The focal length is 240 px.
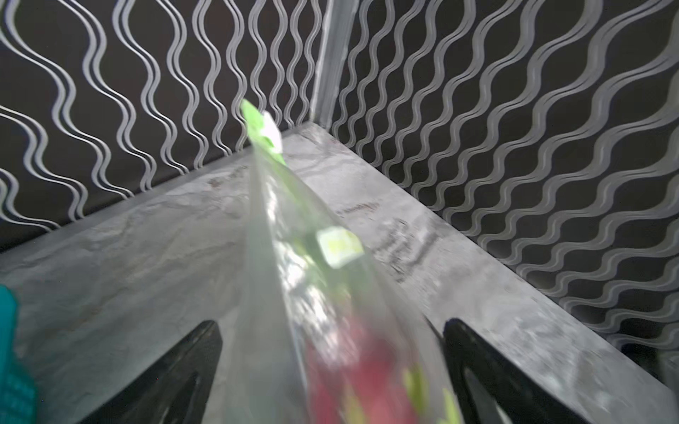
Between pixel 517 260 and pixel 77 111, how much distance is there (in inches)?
26.79

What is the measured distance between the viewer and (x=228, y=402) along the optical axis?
230 millimetres

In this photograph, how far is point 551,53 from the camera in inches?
11.84

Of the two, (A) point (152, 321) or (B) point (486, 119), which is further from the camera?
(B) point (486, 119)

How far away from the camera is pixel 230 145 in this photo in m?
0.452

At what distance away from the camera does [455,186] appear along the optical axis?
17.96 inches

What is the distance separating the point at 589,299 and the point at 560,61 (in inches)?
13.93

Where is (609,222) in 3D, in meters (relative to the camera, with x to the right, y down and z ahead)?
(0.387, 0.030, 0.332)

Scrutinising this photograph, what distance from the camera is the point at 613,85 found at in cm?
27.9

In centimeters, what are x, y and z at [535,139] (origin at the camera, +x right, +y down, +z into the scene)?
(29.5, -8.4, 34.7)

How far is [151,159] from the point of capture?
35.9 cm

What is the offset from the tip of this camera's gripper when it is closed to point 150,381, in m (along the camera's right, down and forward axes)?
(-0.050, -0.004, -0.031)

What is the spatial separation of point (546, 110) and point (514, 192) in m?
0.124

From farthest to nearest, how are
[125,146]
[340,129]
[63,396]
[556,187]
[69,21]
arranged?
[340,129]
[556,187]
[125,146]
[69,21]
[63,396]

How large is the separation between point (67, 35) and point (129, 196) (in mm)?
200

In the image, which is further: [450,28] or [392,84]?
[392,84]

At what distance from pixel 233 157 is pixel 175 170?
0.309 ft

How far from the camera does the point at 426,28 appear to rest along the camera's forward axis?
14.98 inches

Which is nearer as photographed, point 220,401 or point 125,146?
point 220,401

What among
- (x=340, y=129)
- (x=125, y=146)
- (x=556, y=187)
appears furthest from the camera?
(x=340, y=129)

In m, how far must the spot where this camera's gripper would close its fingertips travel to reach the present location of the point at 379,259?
0.293

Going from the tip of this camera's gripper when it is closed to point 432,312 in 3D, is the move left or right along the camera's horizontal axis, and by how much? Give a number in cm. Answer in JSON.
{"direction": "right", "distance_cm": 14.1}

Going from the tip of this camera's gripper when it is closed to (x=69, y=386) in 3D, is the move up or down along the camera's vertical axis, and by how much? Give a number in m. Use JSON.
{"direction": "down", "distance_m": 0.107}

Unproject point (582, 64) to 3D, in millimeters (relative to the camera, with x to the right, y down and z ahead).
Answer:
(303, -155, 287)

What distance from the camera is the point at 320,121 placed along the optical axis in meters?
0.596

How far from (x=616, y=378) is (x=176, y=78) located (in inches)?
29.25

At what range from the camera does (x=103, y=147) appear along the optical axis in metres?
0.306
